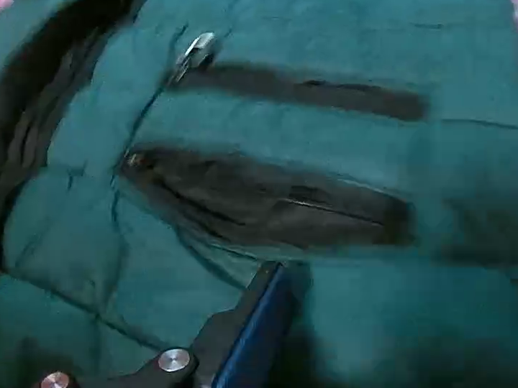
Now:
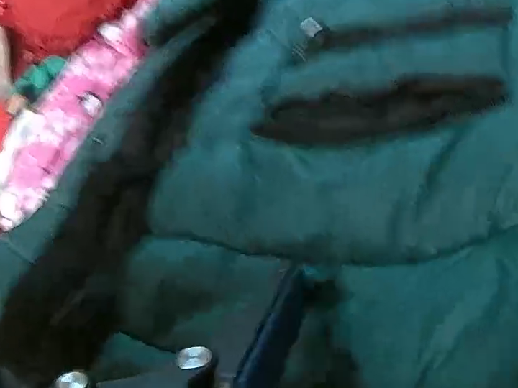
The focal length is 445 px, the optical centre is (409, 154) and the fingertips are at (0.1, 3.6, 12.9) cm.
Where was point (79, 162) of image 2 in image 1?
out of view
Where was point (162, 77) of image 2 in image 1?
[23, 51]
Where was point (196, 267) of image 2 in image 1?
[63, 333]
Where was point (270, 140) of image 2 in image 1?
[141, 194]
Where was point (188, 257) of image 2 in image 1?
[54, 317]
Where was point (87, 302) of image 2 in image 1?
out of view
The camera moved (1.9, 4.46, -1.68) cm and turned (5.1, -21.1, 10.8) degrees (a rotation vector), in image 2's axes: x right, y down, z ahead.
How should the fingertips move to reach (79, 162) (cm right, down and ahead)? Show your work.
In image 1: out of view, so can't triangulate
Depth by eye ≈ 20.2 cm
Right of the camera ≈ -18.8 cm
Down from the camera ≈ 0.5 cm
From the fingertips = (right, down, depth) − fingertips = (-18.8, 0.5, 20.2) − (0.1, 3.6, 12.9) = (-18.9, -3.1, 7.3) cm
Between the fingers? no
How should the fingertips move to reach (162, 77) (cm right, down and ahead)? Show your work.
In image 1: (23, 51)
Lens distortion: too large to triangulate
Depth by eye ≈ 25.0 cm
Right of the camera ≈ -15.8 cm
Down from the camera ≈ -4.9 cm
From the fingertips = (right, down, depth) − fingertips = (-15.8, -4.9, 25.0) − (0.1, 3.6, 12.9) = (-15.9, -8.5, 12.1) cm
Between the fingers? no
